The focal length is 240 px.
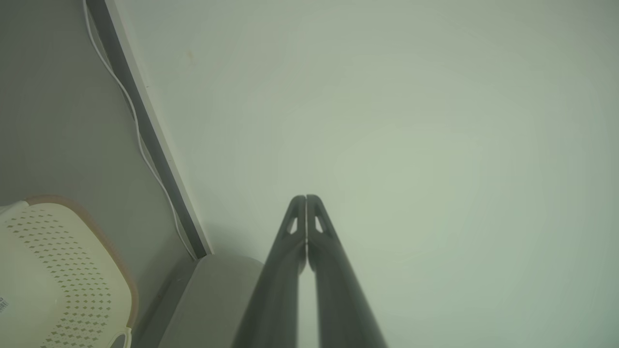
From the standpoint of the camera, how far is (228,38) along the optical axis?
0.531m

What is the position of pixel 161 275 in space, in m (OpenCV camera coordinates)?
(-0.462, 0.281, 0.709)

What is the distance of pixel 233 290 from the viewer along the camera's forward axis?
25.24 inches

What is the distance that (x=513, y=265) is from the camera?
86.0 centimetres

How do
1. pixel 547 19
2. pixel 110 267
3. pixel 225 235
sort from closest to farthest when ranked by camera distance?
pixel 110 267 → pixel 547 19 → pixel 225 235

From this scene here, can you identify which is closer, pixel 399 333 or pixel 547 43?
pixel 547 43

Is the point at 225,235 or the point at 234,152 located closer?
the point at 234,152

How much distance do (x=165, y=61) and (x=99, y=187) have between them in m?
0.339

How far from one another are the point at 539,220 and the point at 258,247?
3.189 ft

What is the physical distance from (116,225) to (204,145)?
0.977 feet

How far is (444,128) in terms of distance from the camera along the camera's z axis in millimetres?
618

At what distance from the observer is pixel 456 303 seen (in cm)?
100.0

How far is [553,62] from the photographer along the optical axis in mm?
517

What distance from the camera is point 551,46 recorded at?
50.0cm

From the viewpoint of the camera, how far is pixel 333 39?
0.524 metres

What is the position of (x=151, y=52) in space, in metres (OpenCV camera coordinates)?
(-0.389, -0.323, 0.552)

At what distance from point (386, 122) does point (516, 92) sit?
1.045ft
